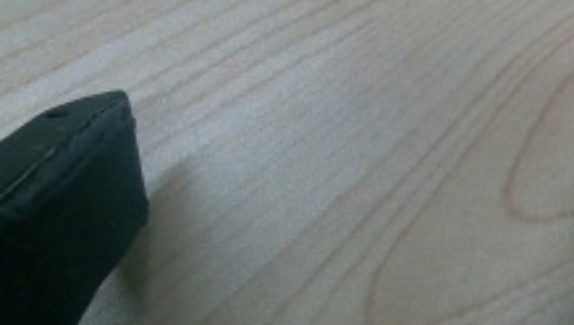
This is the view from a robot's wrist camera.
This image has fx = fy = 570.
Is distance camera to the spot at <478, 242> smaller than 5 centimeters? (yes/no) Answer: No
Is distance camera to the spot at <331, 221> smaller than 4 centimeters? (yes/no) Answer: No
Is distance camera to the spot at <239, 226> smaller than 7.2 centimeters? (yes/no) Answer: No
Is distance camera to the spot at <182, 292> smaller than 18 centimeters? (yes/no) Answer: Yes
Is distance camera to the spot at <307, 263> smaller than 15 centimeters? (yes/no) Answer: Yes
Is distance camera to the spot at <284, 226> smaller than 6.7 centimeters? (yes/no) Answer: No
